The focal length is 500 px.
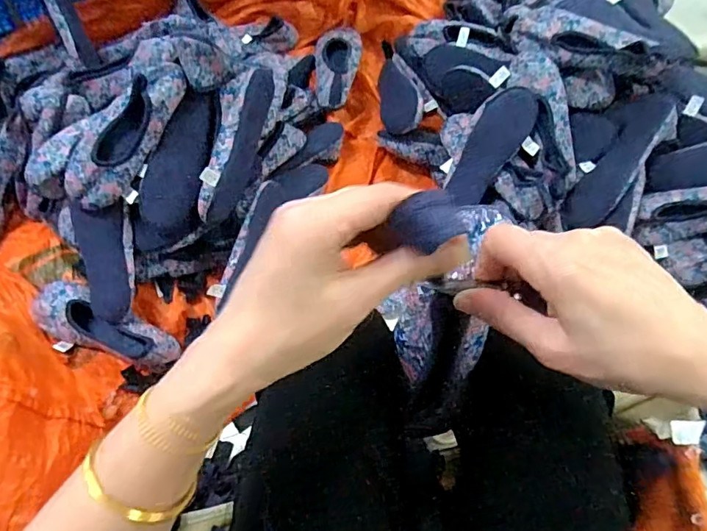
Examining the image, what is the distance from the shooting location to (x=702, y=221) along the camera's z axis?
0.846 m

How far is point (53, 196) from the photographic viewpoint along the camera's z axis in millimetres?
837

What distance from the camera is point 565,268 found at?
0.764ft

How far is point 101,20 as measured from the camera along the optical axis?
1093mm

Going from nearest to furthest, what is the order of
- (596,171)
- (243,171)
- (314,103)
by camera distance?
1. (243,171)
2. (596,171)
3. (314,103)

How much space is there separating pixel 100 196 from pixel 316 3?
729mm

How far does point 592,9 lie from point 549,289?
3.311 ft

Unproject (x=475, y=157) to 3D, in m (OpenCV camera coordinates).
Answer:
(0.225, -0.199, 0.919)

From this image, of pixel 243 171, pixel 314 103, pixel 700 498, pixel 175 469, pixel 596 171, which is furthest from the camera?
pixel 314 103

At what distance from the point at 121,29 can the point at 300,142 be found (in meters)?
0.516

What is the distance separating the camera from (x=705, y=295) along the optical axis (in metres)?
0.855

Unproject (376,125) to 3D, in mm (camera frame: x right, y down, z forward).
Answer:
(50, -305, 1090)

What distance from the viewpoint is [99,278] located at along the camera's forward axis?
0.827 meters

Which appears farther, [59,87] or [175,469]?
[59,87]

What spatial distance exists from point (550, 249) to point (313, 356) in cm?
12.5

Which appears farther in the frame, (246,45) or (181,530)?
(246,45)

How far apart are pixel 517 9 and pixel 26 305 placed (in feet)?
3.542

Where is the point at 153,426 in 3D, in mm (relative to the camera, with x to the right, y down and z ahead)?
(-96, 77, 241)

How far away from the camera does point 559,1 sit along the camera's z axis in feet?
3.462

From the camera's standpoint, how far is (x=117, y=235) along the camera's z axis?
81.2 centimetres

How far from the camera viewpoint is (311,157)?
1.027m

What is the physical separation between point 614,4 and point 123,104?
3.133 ft

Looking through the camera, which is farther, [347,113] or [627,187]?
[347,113]
